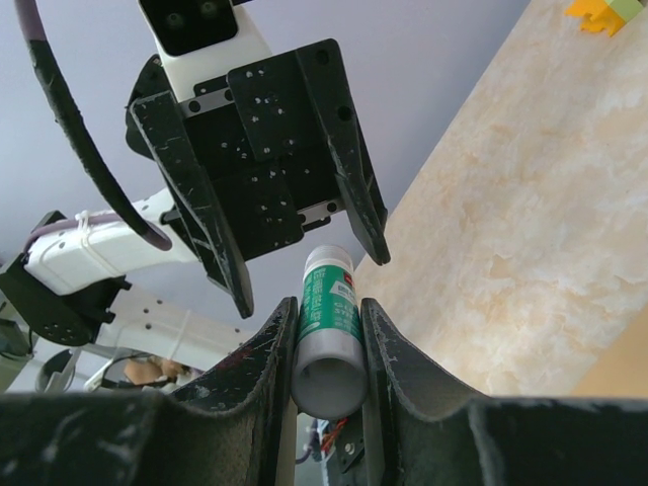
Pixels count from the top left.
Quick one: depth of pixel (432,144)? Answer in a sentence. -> Measured from the camera, pixel (432,144) is 0.806 meters away.
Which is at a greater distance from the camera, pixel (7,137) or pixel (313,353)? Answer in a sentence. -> Of pixel (7,137) and pixel (313,353), the more remote from the camera is pixel (7,137).
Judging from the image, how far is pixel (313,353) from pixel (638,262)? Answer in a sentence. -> The actual distance between pixel (313,353) and pixel (638,262) is close to 0.333 meters.
